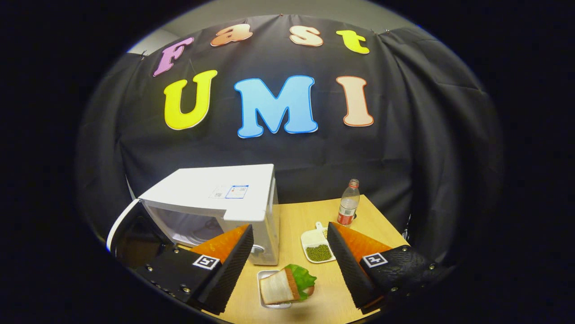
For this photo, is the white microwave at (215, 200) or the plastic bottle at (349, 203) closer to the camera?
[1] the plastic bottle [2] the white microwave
2
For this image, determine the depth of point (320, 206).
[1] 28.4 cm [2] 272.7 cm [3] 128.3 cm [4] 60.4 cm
4
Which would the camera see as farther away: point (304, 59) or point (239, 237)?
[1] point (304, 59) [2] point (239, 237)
1
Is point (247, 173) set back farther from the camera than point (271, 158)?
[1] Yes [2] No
2
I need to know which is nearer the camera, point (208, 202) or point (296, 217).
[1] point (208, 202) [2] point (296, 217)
1
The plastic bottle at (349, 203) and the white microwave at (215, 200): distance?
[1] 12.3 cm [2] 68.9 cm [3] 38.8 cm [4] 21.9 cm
3
